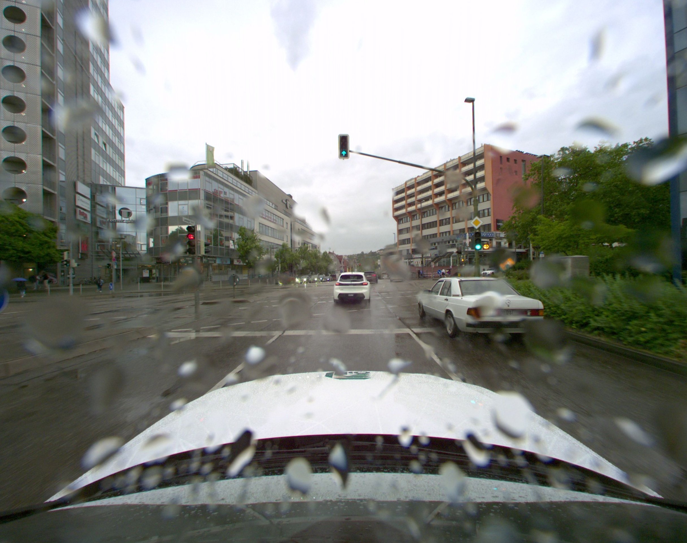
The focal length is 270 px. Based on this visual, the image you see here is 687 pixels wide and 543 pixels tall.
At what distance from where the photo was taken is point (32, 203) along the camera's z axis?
32269 mm

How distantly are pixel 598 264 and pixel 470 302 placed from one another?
11.3 m

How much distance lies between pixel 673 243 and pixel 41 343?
22.1m

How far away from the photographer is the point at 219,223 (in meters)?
42.8

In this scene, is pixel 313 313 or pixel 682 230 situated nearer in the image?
pixel 313 313

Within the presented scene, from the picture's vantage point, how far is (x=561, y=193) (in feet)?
98.5

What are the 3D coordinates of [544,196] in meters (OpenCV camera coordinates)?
(19.95, -7.39, 27.05)

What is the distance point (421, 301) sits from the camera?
8.79m

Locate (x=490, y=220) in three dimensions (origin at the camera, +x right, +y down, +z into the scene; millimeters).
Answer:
(35061, -12047, 64995)

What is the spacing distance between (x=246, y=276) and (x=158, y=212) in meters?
19.8

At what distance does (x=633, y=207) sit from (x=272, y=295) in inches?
1225

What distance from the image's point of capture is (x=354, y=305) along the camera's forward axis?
38.8ft

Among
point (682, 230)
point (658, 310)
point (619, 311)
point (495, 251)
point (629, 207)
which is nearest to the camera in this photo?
point (658, 310)

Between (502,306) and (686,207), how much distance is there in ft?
47.9

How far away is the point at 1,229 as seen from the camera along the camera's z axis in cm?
2779

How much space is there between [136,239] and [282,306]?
1873 inches

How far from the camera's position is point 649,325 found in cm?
473

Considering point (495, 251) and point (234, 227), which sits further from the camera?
point (495, 251)

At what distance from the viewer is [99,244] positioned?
44.3 meters

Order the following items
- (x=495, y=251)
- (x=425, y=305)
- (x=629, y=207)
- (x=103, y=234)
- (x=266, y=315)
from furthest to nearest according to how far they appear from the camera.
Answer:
(x=495, y=251)
(x=103, y=234)
(x=629, y=207)
(x=266, y=315)
(x=425, y=305)

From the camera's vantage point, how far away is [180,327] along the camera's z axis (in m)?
7.71

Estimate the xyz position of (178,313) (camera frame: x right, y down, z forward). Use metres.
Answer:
(-6.09, 1.54, 10.11)
